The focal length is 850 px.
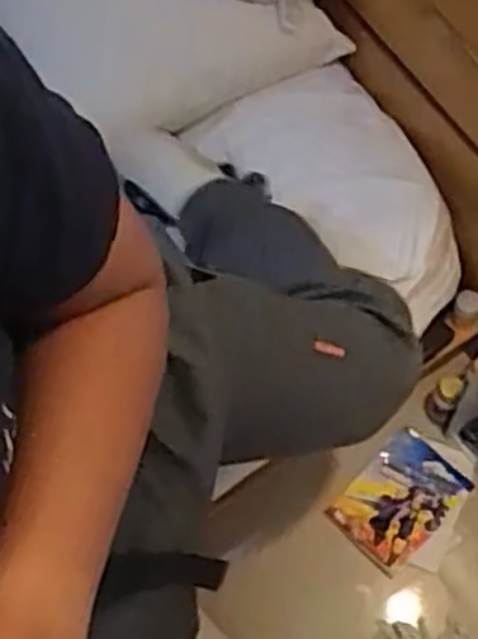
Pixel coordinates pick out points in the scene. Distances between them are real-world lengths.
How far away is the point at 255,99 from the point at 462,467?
0.726 metres

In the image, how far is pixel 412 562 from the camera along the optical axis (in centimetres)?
141.8

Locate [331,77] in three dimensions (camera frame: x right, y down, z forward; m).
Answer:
(0.143, -0.374, 1.300)

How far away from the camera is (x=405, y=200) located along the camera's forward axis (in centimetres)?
115.5

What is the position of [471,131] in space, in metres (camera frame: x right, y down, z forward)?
(0.304, -0.248, 1.083)

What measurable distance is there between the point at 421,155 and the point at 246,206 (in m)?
0.377

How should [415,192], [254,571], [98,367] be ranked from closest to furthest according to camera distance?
[98,367], [415,192], [254,571]

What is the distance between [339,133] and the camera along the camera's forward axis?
1261 mm

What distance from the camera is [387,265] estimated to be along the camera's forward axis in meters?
1.159

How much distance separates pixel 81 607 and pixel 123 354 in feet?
0.394

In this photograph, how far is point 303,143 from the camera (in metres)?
1.238

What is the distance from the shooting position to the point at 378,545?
1419 millimetres

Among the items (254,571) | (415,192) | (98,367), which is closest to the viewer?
(98,367)

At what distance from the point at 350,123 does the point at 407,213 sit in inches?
7.89

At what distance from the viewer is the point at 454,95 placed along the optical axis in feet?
3.574

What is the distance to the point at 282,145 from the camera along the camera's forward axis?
124.2 centimetres

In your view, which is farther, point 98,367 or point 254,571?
point 254,571

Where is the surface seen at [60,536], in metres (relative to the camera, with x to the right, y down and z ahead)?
(-0.071, 0.087, 0.360)

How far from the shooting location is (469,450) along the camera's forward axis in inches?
58.58

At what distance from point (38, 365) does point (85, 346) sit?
23 millimetres

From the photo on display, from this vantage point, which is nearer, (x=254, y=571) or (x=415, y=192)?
(x=415, y=192)

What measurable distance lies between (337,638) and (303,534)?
17.4cm
